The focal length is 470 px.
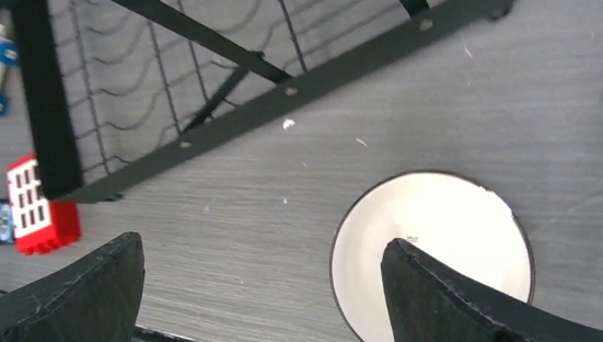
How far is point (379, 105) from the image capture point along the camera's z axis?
1.176ft

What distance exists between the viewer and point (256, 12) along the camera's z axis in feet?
1.36

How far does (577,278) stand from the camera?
29.3 centimetres

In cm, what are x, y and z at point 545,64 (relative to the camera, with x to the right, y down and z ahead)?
(15.6, -6.8, 31.5)

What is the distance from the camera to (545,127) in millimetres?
311

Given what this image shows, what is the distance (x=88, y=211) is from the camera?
0.48m

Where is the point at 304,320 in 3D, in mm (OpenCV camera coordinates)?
(2, 116, 363)

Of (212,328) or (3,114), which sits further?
(3,114)

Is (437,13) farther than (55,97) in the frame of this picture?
No

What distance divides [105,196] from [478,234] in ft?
1.10

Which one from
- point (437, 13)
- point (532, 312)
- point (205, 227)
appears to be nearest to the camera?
point (532, 312)

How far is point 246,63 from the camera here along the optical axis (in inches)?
11.27

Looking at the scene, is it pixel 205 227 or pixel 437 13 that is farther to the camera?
pixel 205 227

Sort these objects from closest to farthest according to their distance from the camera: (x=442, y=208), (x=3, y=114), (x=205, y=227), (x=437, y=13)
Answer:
(x=442, y=208)
(x=437, y=13)
(x=205, y=227)
(x=3, y=114)

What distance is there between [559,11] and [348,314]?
0.767 ft

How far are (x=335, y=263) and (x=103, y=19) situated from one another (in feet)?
1.20

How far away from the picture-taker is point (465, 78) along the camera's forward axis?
33.5cm

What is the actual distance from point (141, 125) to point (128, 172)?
6.7 cm

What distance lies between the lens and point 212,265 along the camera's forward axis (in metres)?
0.40

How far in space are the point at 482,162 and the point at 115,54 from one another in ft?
1.19

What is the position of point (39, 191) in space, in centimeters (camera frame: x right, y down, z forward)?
(-26.5, 2.0, 46.2)

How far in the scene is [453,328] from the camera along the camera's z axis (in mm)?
92

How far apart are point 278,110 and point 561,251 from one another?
209 mm
